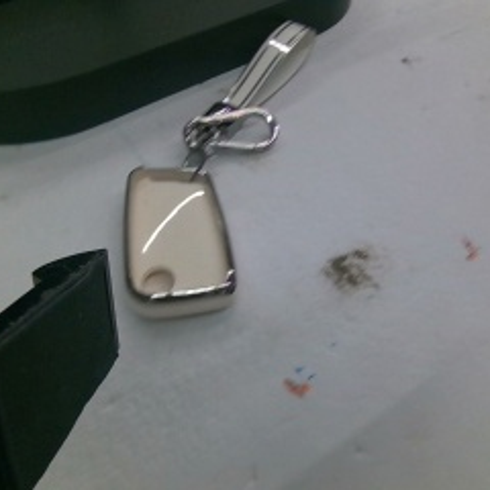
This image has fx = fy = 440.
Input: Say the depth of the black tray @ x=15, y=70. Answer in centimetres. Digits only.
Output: 24.5
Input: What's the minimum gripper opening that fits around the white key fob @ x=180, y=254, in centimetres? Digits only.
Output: 3.9
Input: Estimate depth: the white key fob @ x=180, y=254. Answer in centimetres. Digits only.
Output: 17.0
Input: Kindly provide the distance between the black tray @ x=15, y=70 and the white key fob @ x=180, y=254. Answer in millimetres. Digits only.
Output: 166
